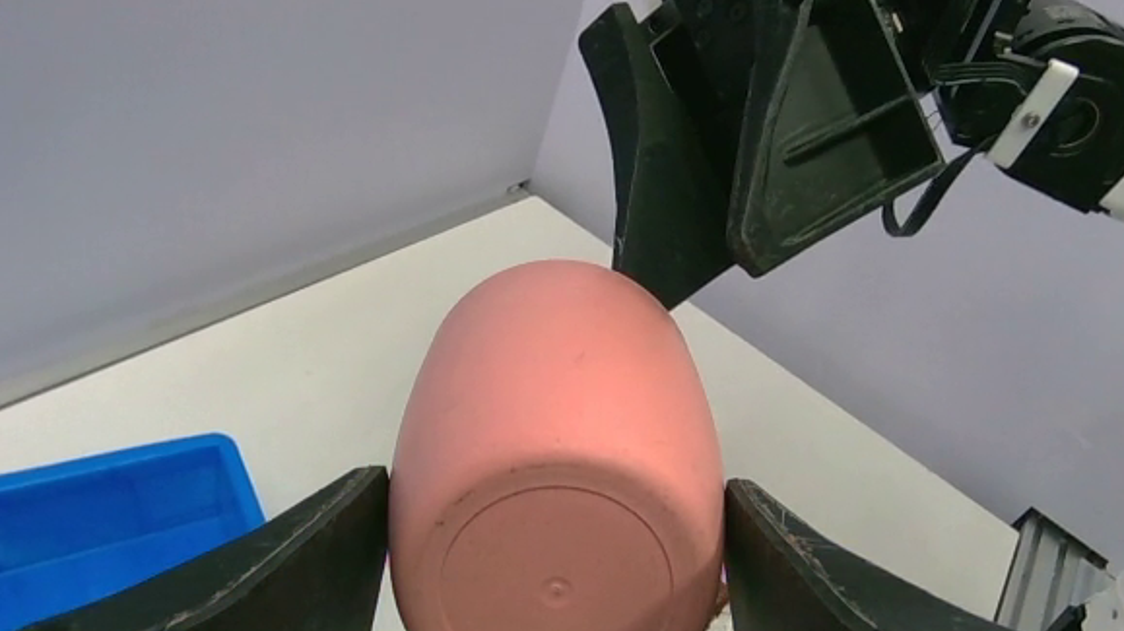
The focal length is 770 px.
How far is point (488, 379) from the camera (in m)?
0.134
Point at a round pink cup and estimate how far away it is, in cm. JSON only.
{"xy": [558, 498], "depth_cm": 11.6}
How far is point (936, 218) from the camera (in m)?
0.769
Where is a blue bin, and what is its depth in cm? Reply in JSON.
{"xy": [63, 536], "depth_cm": 47.1}
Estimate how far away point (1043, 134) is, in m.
0.291
